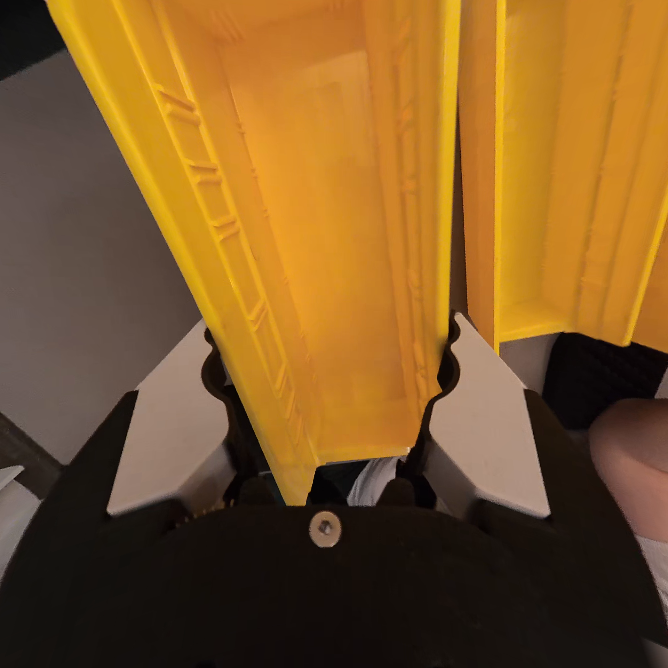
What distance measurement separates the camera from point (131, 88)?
0.292ft

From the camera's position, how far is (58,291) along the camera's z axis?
1.142 ft

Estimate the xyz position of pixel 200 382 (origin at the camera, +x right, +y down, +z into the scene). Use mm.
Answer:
(-42, 15, 88)

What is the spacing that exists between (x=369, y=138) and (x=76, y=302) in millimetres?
402

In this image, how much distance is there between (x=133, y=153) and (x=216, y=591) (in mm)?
116

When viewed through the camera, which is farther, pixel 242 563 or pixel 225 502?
pixel 225 502

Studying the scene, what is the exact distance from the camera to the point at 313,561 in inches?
1.82

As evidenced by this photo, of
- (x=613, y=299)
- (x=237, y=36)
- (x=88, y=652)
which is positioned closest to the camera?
(x=88, y=652)

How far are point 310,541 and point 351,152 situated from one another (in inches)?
7.50

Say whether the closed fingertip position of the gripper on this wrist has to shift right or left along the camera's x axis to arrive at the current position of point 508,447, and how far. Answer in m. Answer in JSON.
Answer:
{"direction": "right", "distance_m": 0.043}

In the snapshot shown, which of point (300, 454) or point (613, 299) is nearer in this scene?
point (300, 454)

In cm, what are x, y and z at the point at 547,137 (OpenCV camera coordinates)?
(18.9, -17.4, 24.8)

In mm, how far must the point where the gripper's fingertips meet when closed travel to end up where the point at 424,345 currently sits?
52

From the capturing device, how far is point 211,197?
12.2 cm

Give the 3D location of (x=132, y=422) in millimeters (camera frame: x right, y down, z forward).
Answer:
(-54, 24, 75)

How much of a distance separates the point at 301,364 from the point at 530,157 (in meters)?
0.278

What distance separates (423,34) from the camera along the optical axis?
9.3 centimetres

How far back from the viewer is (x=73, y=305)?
35.7 centimetres

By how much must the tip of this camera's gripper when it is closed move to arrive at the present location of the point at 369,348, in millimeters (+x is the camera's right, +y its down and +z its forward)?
(30, 27, 81)

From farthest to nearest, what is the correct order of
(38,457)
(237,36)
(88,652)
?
1. (38,457)
2. (237,36)
3. (88,652)

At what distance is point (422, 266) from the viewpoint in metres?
0.123

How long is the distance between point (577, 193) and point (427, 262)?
0.748ft

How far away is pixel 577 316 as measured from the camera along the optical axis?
0.899 ft

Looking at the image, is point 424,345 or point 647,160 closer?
point 424,345

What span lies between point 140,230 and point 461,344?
0.348 m

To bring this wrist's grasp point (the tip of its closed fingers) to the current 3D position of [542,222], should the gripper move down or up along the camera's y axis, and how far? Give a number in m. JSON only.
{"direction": "up", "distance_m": 0.098}

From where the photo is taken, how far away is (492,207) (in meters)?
0.191
